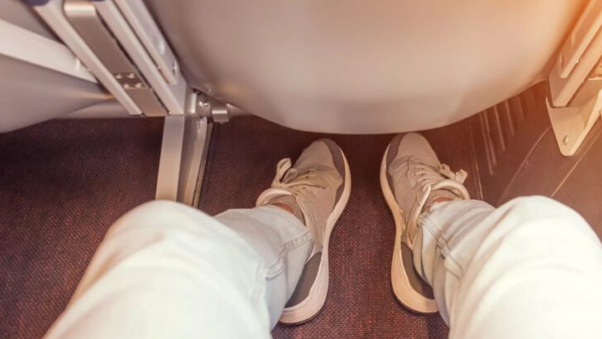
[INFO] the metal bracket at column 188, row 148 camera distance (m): 0.93
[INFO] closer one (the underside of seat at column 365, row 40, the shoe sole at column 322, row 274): underside of seat
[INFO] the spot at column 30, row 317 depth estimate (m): 0.91
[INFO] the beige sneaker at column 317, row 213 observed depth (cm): 92
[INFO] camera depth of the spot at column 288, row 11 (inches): 22
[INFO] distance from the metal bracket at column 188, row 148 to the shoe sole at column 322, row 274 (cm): 27
